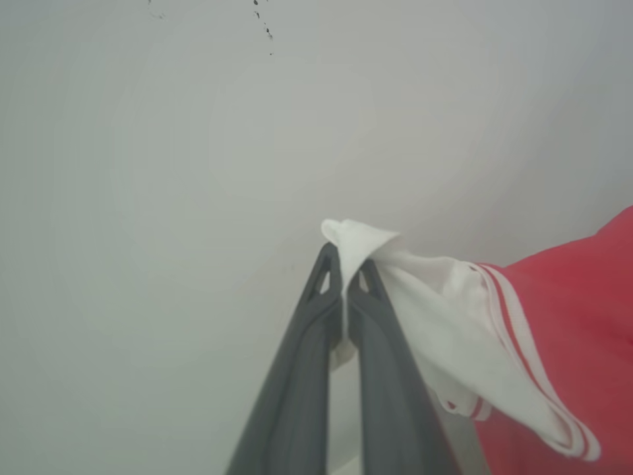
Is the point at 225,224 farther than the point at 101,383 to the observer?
No

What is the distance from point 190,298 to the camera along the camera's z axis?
409mm

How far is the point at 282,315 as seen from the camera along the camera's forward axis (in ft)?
1.450

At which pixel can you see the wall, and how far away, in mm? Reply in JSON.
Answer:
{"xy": [135, 165], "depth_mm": 348}

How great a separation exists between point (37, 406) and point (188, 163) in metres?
0.370

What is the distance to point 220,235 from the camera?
0.384 m

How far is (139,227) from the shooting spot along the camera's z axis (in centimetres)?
36.6

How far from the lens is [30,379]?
0.416m

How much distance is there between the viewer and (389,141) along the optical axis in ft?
1.268

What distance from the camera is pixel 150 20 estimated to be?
1.003 feet

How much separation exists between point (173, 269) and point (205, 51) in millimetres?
236

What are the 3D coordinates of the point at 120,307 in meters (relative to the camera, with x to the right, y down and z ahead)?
(-0.223, 0.080, 0.399)

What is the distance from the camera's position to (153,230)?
0.369 metres

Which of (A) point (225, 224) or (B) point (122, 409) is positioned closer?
(A) point (225, 224)

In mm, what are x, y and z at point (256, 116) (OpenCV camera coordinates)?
(-63, -131, 354)

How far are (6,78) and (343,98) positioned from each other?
31.4 cm

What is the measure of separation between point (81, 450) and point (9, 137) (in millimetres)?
421
